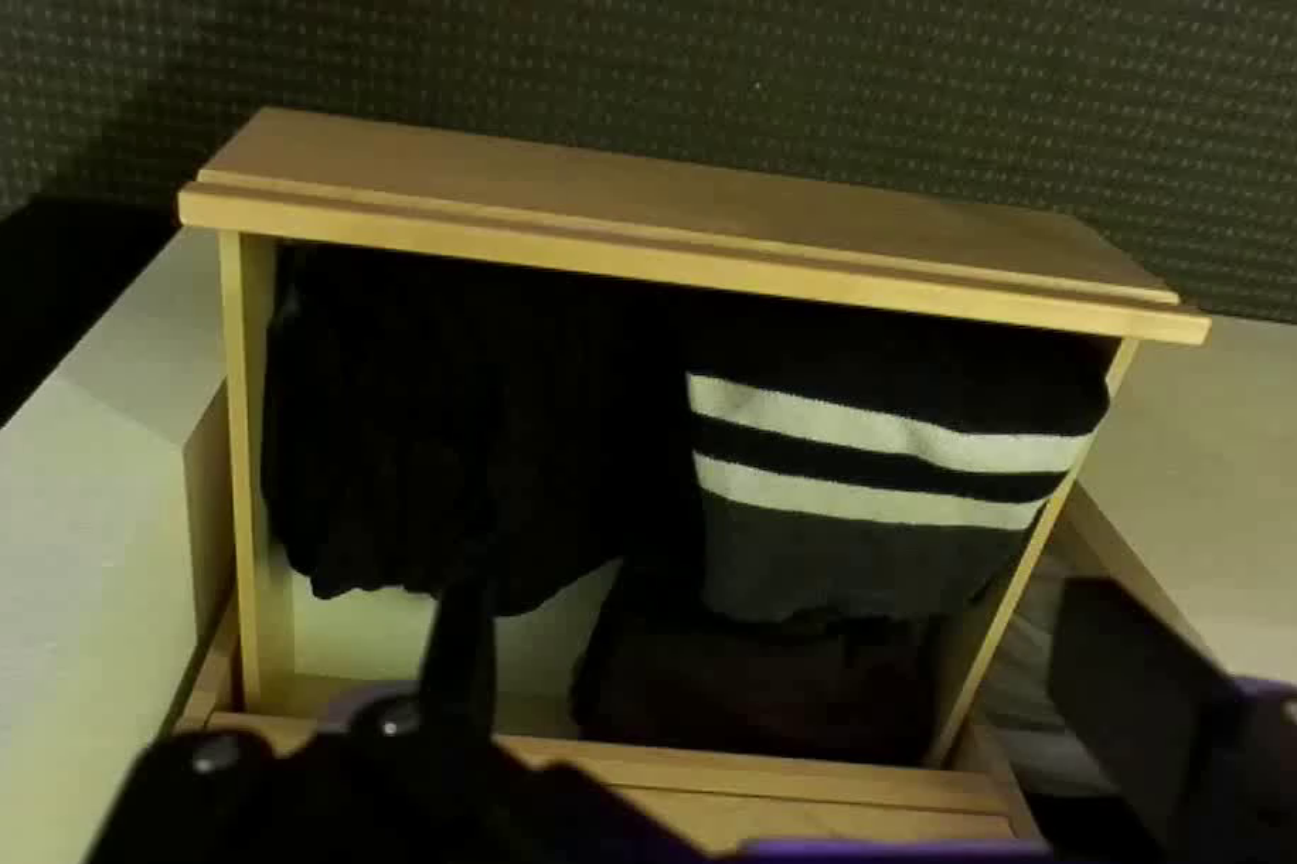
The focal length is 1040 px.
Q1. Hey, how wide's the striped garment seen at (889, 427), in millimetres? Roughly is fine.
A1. around 253 mm

